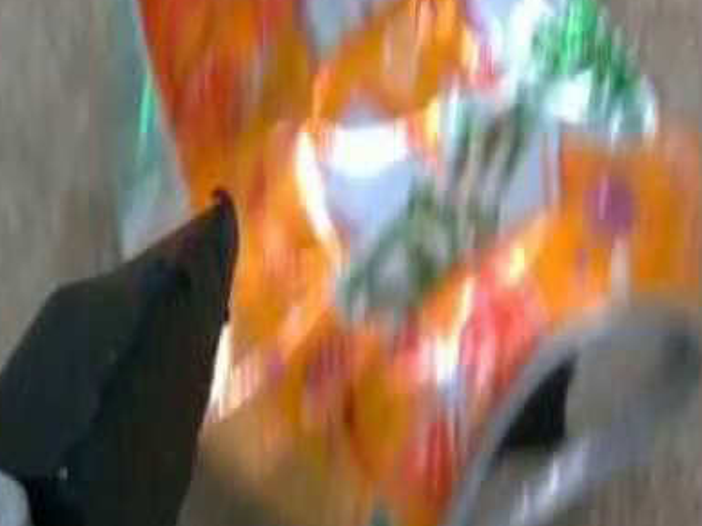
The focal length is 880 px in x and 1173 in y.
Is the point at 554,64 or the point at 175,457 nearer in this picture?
the point at 175,457

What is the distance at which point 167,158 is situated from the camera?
13.9 cm

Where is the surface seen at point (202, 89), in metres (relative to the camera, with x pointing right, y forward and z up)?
(-0.022, 0.138, 0.020)

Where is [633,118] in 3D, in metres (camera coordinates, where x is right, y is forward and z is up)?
(0.046, 0.139, 0.018)

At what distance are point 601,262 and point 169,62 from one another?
68 mm

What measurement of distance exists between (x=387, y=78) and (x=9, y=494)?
0.081 metres

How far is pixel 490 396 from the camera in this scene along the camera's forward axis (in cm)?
12.0

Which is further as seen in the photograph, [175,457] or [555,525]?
[555,525]

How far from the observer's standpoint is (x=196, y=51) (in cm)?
13.7

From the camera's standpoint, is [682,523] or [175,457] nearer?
[175,457]

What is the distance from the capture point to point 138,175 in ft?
0.461

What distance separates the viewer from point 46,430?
8.6 cm

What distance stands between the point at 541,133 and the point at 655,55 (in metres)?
0.064

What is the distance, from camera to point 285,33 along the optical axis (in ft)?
0.462

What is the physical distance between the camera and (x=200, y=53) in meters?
0.137

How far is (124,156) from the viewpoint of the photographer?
0.141 meters

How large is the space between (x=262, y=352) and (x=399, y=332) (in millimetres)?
22

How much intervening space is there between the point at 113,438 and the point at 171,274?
0.071 ft

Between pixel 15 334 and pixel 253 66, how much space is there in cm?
6.1

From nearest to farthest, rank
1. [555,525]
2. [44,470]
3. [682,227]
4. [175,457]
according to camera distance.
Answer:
[44,470]
[175,457]
[682,227]
[555,525]

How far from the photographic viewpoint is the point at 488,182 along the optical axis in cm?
13.4

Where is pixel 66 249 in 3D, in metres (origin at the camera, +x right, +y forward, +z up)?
(-0.052, 0.169, 0.002)

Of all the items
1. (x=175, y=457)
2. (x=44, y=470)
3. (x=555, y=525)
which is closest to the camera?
(x=44, y=470)
